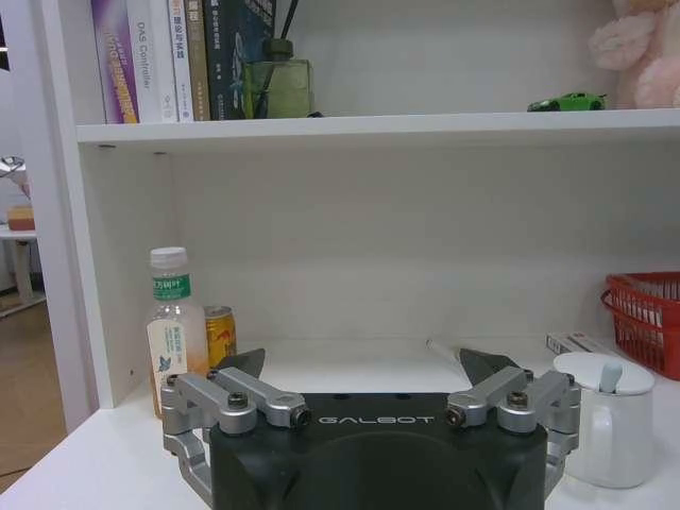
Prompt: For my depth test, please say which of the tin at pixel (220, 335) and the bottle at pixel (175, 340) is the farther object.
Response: the tin

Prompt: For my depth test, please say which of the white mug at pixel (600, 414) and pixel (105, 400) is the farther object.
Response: pixel (105, 400)

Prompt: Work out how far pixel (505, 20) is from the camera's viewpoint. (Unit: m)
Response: 0.638 m

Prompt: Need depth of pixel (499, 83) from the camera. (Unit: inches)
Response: 25.8 in

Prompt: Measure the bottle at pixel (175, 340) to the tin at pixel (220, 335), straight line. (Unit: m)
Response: 0.130 m

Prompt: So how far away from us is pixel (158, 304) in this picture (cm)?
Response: 48.5 cm

